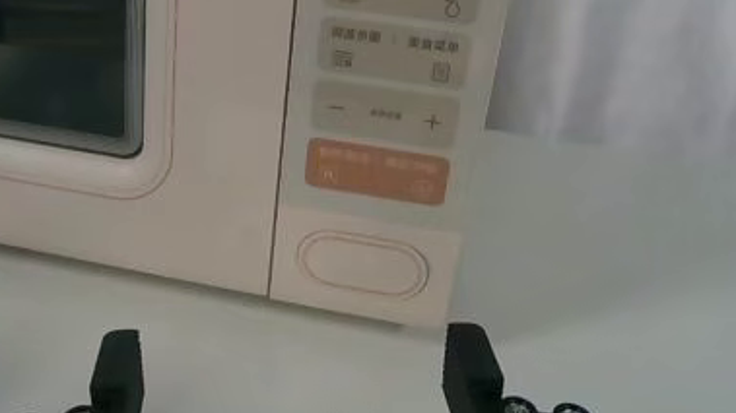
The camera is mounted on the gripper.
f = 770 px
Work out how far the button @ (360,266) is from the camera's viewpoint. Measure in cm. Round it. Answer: about 33 cm
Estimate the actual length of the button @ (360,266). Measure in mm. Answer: about 56 mm
